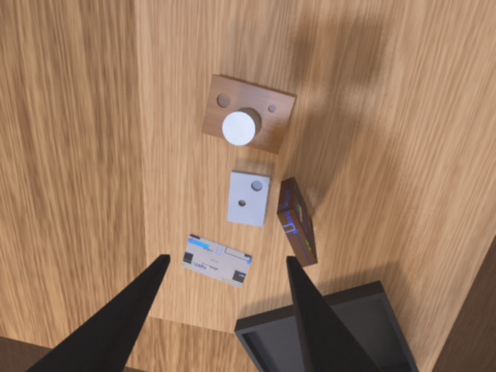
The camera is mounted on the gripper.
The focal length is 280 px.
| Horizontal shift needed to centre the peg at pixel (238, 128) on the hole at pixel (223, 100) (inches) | 1.2 inches |
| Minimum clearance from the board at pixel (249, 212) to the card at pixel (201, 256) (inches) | 1.6 inches |
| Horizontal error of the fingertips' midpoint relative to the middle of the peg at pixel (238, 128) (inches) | 1.6 inches |
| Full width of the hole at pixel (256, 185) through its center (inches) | 0.5 inches |
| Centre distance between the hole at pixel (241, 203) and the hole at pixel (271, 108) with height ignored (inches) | 4.4 inches |
